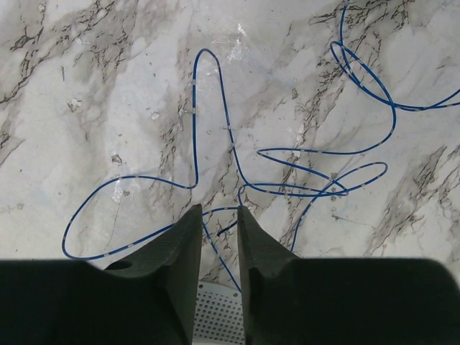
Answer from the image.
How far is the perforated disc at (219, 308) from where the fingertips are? The Euclidean distance from the gripper fingertips to the perforated disc at (219, 308) is 12.6 cm.
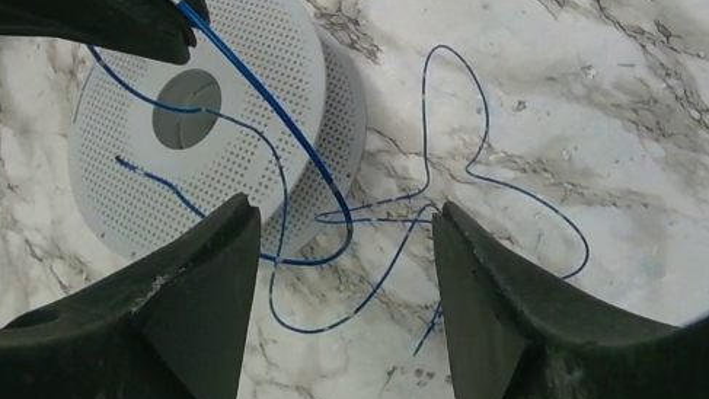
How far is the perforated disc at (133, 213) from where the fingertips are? The Euclidean distance from the gripper fingertips to the perforated disc at (133, 213) is 25.3 cm.
